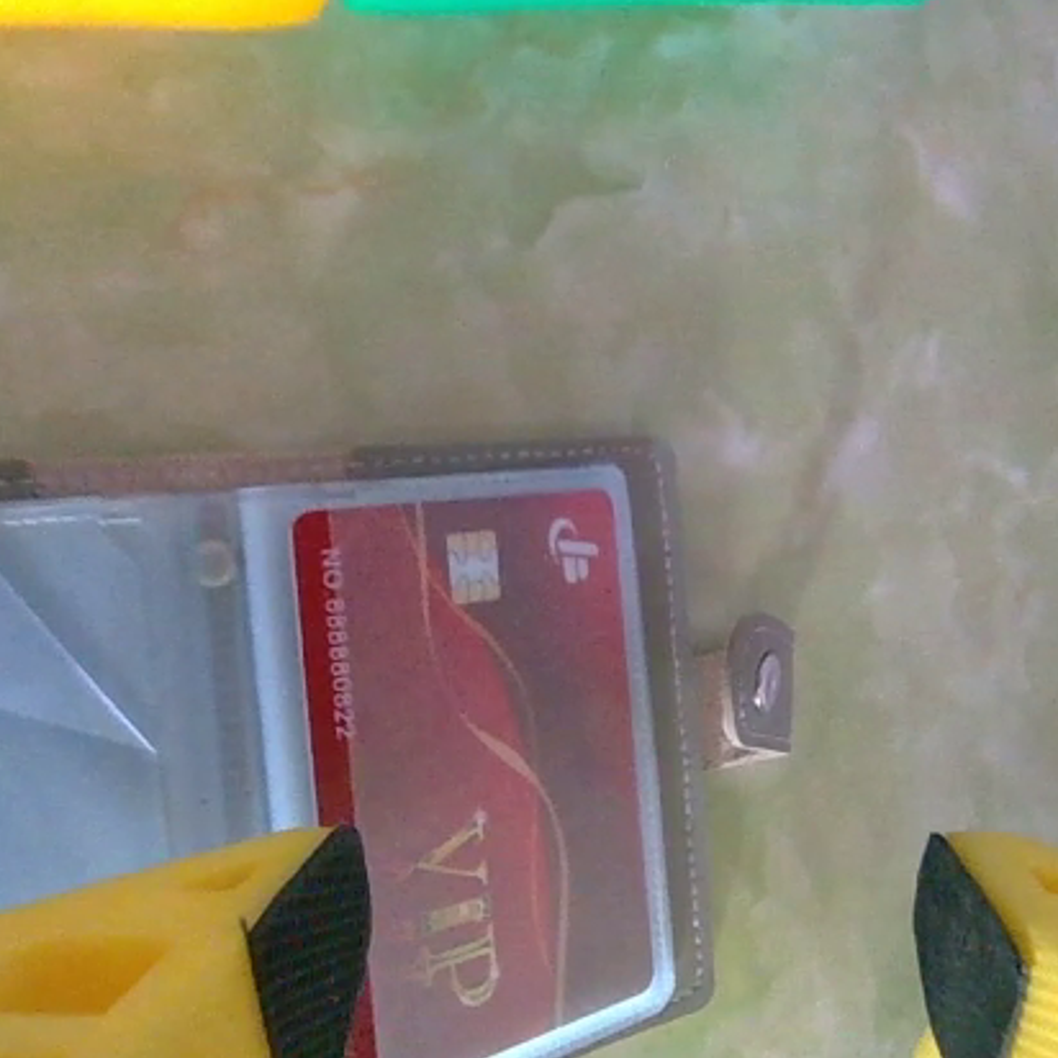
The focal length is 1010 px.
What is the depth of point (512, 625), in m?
0.16
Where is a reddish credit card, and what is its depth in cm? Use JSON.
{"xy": [463, 620], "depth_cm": 15.6}
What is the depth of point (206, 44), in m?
0.15
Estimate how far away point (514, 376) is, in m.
0.17
